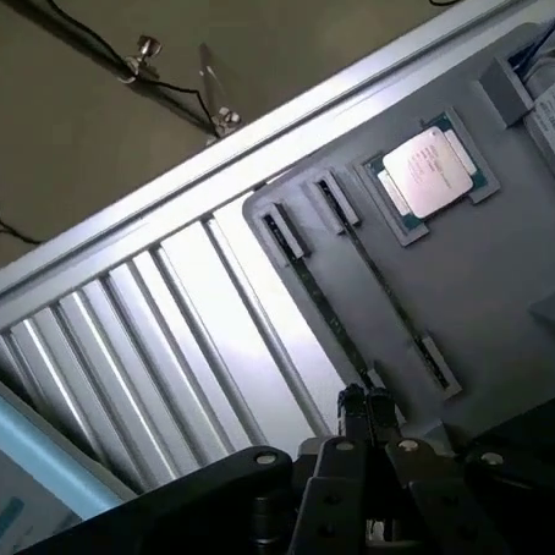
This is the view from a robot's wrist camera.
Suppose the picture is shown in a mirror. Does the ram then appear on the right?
No.
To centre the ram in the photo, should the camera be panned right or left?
Right.
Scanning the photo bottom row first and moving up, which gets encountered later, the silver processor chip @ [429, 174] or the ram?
The silver processor chip.
